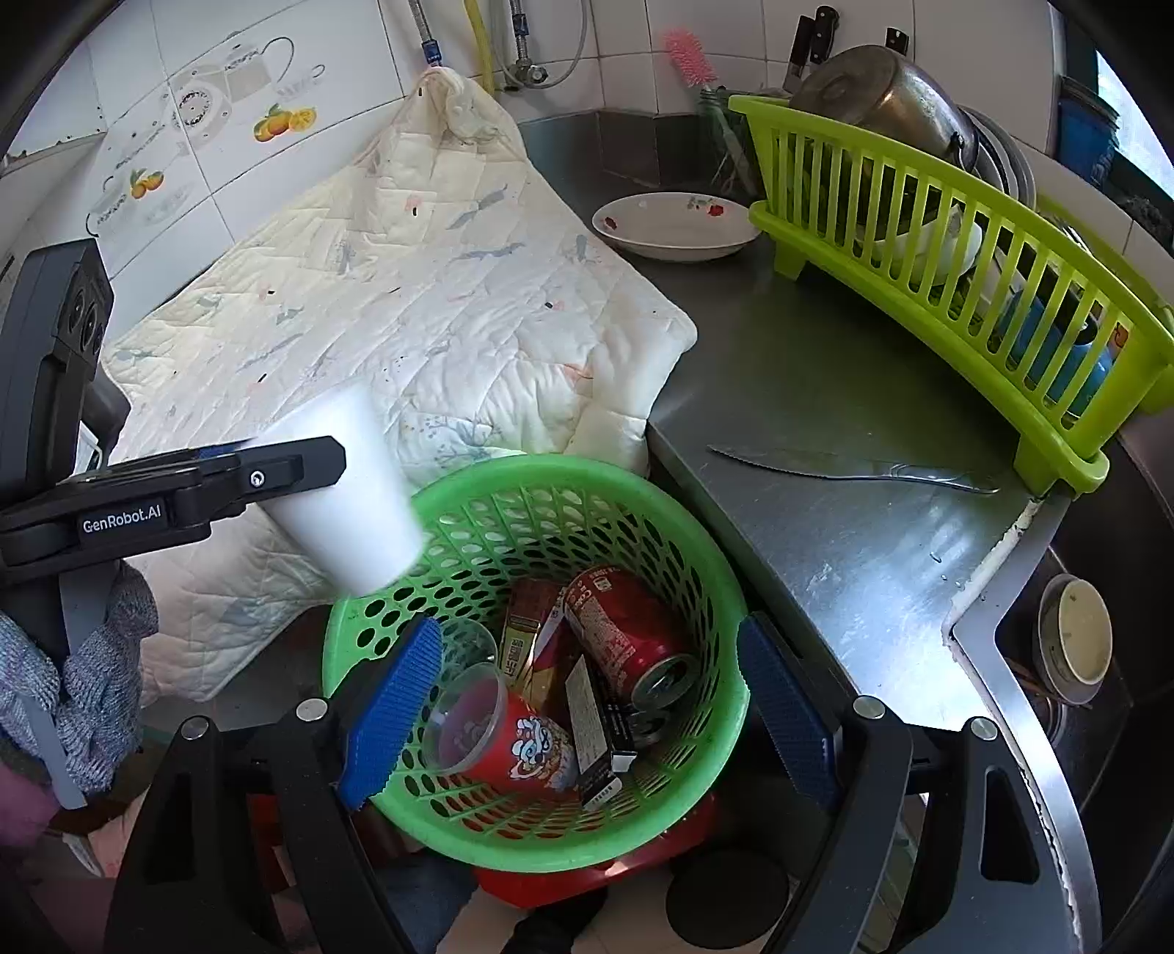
Prompt: With x increasing toward the image's left edge, which of the red can at pixel x=629, y=638 or the table knife at pixel x=844, y=461 has the smaller x?
Response: the table knife

Prompt: If a grasp were aimed at the exact centre of this view, on which side of the table knife at pixel x=844, y=461 would the gripper close, left or right?
Response: left

Prompt: Scanning the photo from top to bottom, which of the table knife at pixel x=844, y=461 or the red can at pixel x=629, y=638 would you reach last?
Response: the red can

